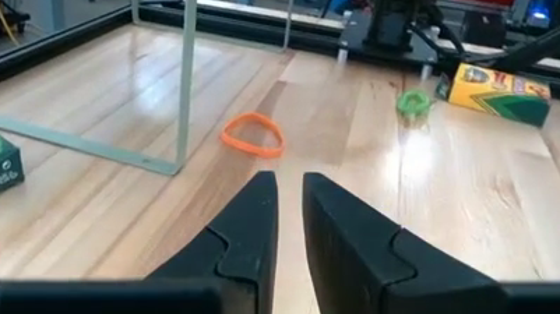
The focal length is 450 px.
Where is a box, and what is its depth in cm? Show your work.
Pixel: (496, 92)
Endpoints: (443, 78), (549, 107)
Apparent span = √((549 − 443)² + (107 − 78)²) = 110 px
True span ≈ 12.3 cm
Depth = focal length × true span ÷ apparent span = 450 × 12.3 ÷ 110 = 50.3 cm
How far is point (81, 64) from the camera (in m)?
0.509
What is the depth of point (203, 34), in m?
0.649
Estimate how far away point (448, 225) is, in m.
0.314
